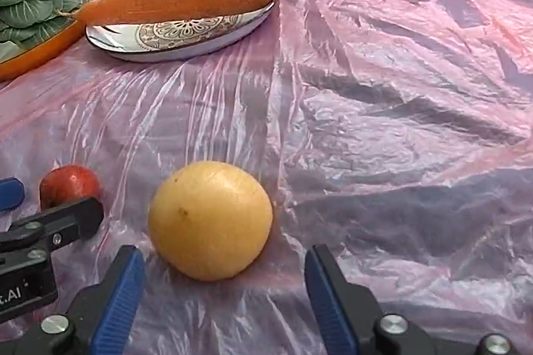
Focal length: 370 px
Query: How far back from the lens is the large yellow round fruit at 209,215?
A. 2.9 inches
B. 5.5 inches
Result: B
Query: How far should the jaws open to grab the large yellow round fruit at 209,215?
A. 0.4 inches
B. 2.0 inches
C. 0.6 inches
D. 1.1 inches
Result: B
